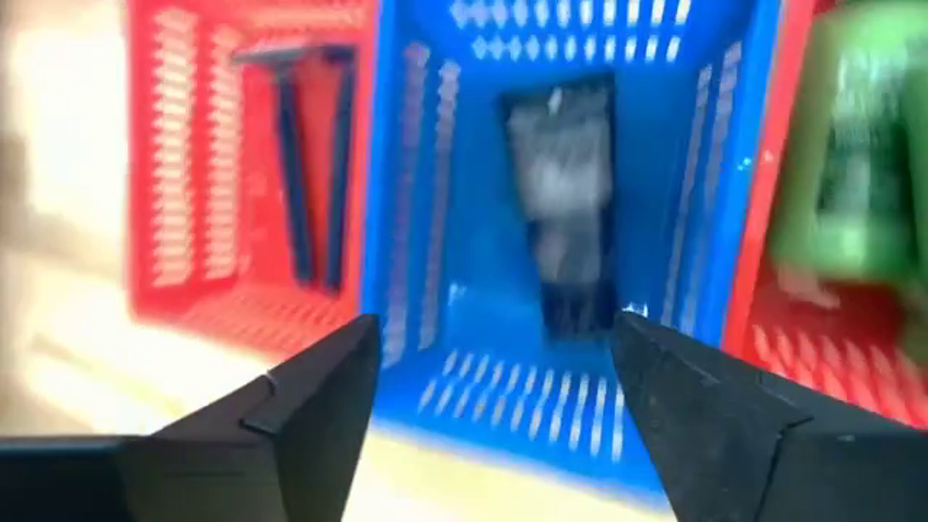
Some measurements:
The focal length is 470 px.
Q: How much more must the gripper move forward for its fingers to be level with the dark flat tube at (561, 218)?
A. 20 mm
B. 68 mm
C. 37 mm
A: B
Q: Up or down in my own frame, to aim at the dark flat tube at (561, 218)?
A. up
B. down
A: A
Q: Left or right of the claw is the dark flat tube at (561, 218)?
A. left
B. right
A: B
